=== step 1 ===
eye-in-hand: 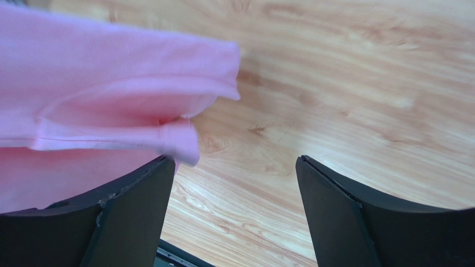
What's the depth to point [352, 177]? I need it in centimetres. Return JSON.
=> {"result_cm": 29.5}
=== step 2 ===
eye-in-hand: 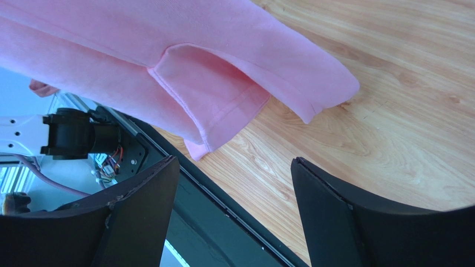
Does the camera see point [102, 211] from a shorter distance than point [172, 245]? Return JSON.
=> {"result": true}
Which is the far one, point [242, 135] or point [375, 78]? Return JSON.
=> {"result": "point [242, 135]"}
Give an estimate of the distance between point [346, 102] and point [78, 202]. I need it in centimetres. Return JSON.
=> {"result_cm": 30.6}
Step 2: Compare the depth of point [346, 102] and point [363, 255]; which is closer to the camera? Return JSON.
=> {"result": "point [363, 255]"}
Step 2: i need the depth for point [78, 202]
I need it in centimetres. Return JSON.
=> {"result_cm": 7.9}
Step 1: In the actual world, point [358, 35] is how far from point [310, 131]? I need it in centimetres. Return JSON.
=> {"result_cm": 13.0}
